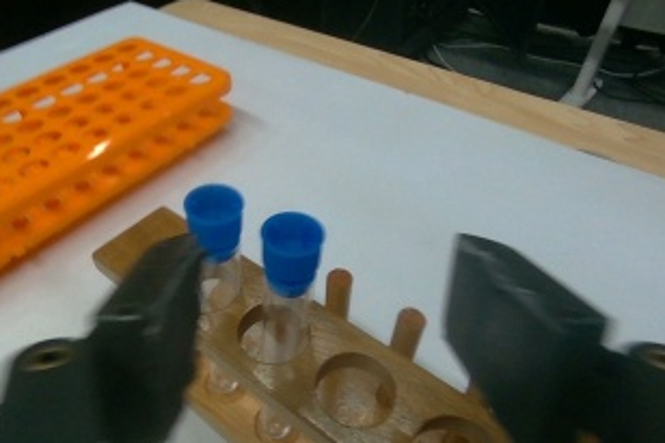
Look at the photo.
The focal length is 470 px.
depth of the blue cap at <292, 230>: 12.1 centimetres.
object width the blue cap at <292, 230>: 1.3 centimetres.
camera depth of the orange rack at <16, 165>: 28.0 centimetres.
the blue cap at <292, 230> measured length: 2.3 centimetres.
